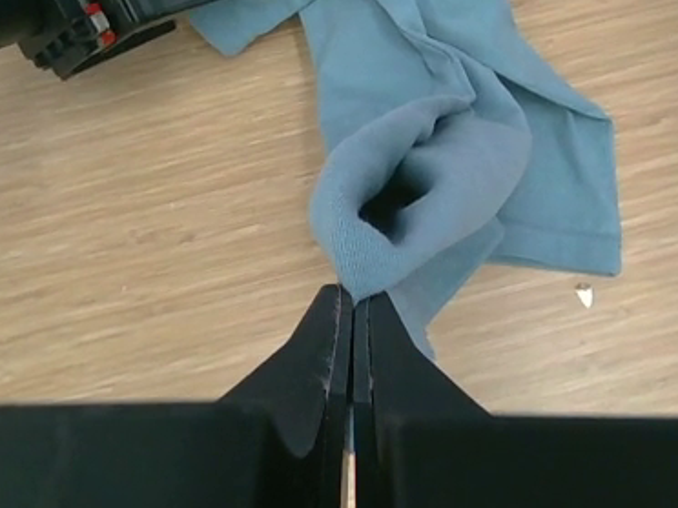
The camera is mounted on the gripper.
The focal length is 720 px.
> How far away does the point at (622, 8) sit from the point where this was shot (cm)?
45.0
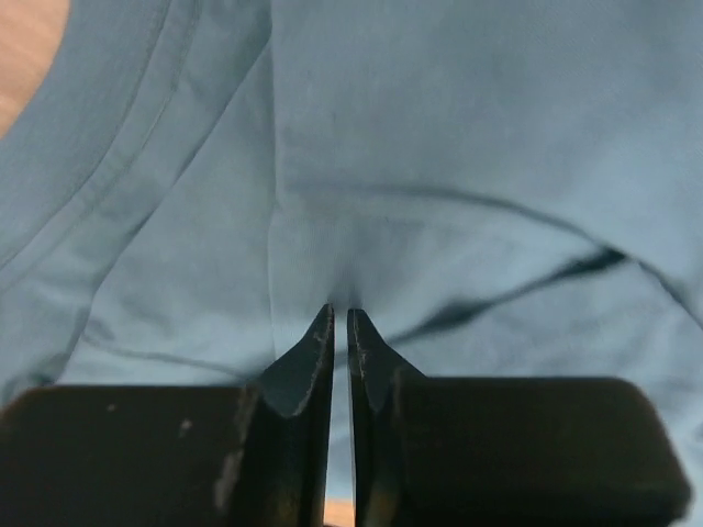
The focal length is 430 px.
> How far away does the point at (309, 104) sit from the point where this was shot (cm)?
11.8
